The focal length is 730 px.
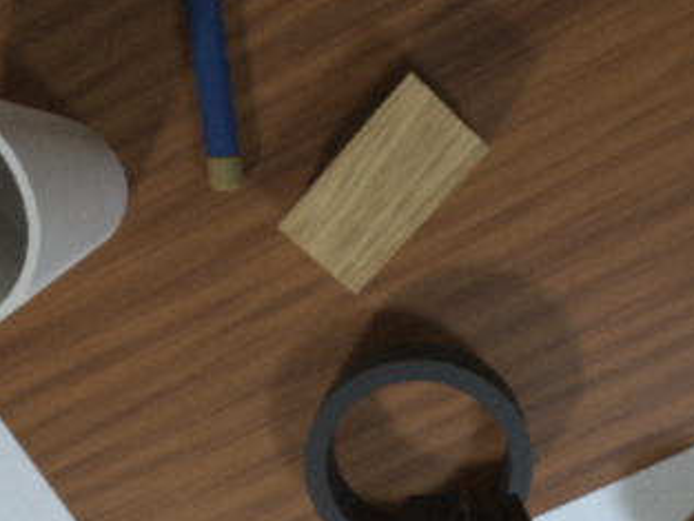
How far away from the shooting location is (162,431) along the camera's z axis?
326 mm

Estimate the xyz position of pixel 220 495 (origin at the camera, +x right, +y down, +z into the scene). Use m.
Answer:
(-0.055, 0.105, 0.329)

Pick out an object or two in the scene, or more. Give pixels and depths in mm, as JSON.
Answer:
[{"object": "marker", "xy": [205, 16], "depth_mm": 279}, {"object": "block", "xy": [384, 185], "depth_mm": 271}]

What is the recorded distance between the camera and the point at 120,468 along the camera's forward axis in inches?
13.09

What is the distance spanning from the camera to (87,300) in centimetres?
31.9

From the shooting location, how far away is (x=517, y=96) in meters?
0.28

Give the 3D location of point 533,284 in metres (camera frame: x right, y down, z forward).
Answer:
(0.077, 0.010, 0.293)

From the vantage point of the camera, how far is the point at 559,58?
0.28m

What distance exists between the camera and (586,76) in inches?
10.84

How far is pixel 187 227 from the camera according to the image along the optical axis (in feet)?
1.01

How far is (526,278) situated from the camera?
293mm
